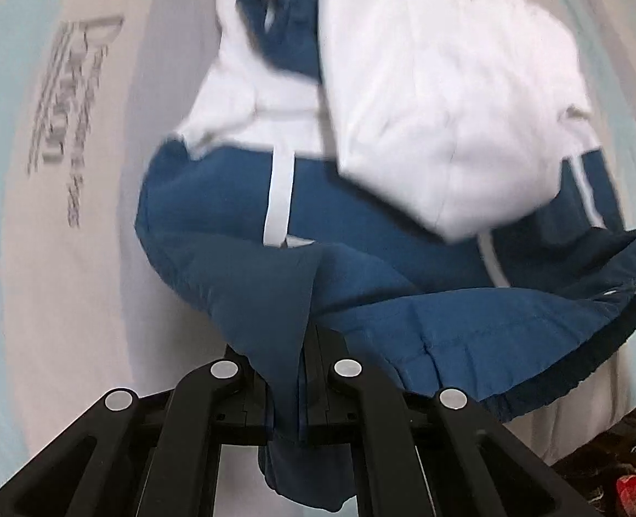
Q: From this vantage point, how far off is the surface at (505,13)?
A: Approx. 12 inches
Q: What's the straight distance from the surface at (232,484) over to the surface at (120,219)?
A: Approx. 11 inches
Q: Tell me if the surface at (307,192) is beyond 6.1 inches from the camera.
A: Yes
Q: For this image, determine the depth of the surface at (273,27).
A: Approx. 9 inches
